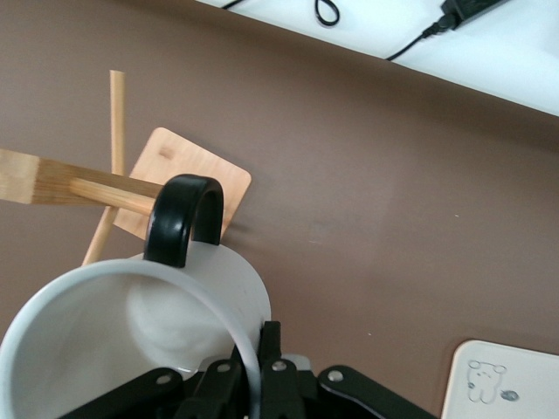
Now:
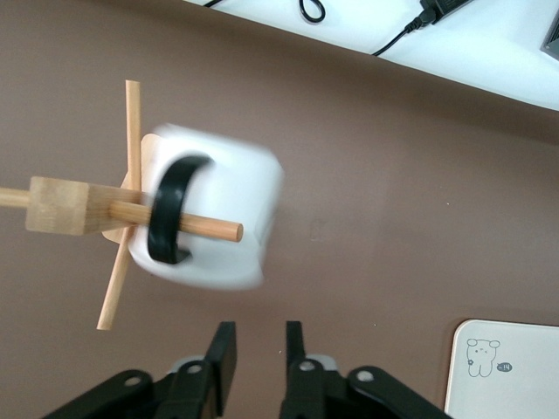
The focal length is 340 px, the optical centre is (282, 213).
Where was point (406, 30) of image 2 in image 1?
[423, 36]
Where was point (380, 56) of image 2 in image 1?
[394, 61]
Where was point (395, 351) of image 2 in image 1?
[389, 364]
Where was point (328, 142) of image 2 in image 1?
[334, 145]
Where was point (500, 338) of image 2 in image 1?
[506, 363]
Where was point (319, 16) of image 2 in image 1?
[333, 19]
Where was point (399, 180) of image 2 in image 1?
[405, 188]
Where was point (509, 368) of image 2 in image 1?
[515, 398]
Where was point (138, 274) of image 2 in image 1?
hidden
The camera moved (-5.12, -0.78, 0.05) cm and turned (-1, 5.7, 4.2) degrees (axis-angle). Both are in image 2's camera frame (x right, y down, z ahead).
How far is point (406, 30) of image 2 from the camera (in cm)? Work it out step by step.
Match in image 1: (423, 36)
Lens distortion: small
Without the rotation = (423, 36) rotated by (1, -5.7, -4.2) degrees = (373, 26)
Parallax in x = 373 - 406 = -33 px
Pixels from centre = 373 - 282 = 91 px
Depth = (focal length * move right - pixels from centre * move ahead) / parallax = (340 * (-5.12) - 91 * 0.05) / (-33) = (-1740.8 - 4.55) / (-33) = -1745.35 / (-33) = 52.9 cm
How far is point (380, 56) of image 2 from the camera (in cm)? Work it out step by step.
Match in image 1: (394, 61)
Lens distortion: small
Without the rotation = (394, 61) rotated by (1, -5.7, -4.2) degrees = (347, 51)
Parallax in x = 347 - 380 = -33 px
Pixels from centre = 347 - 282 = 65 px
Depth = (focal length * move right - pixels from centre * move ahead) / parallax = (340 * (-5.12) - 65 * 0.05) / (-33) = (-1740.8 - 3.25) / (-33) = -1744.05 / (-33) = 52.9 cm
